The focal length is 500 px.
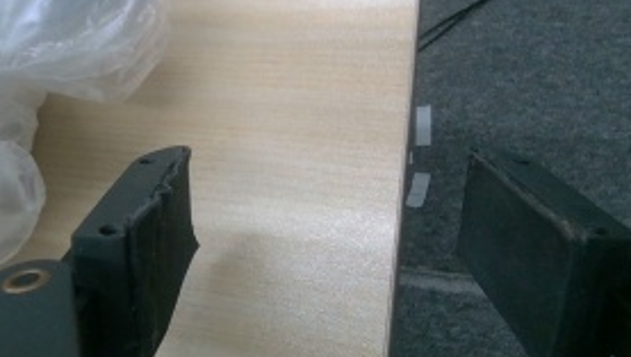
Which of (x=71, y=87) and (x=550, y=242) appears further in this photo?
(x=71, y=87)

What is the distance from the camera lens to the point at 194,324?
13.2cm

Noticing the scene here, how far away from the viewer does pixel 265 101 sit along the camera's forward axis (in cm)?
14.6

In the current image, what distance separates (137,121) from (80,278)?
0.094 meters

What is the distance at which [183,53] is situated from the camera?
0.515 ft

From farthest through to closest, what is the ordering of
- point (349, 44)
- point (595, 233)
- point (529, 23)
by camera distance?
point (529, 23)
point (349, 44)
point (595, 233)

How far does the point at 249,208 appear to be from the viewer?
5.42 inches

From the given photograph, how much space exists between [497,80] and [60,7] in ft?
2.820

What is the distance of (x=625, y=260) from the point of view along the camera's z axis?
7.1 centimetres

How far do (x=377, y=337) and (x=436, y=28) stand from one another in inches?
35.37

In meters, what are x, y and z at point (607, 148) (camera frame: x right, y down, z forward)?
(0.459, -0.048, 0.810)

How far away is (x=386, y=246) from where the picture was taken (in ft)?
0.421

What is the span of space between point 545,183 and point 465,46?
2.930 feet

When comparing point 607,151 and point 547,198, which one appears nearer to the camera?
point 547,198

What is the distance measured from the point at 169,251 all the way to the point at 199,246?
0.053m

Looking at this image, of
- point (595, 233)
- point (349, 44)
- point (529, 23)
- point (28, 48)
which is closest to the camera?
point (595, 233)

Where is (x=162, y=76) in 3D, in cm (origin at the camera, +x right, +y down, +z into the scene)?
(-5.0, -3.3, 15.6)

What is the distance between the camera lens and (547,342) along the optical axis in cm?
7.7

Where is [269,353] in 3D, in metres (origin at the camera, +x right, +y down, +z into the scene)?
(-0.012, 0.044, 0.127)

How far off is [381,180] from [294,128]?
1.14 inches

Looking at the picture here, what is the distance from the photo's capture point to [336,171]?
136 millimetres

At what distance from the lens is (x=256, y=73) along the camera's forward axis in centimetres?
14.9

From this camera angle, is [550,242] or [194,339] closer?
[550,242]
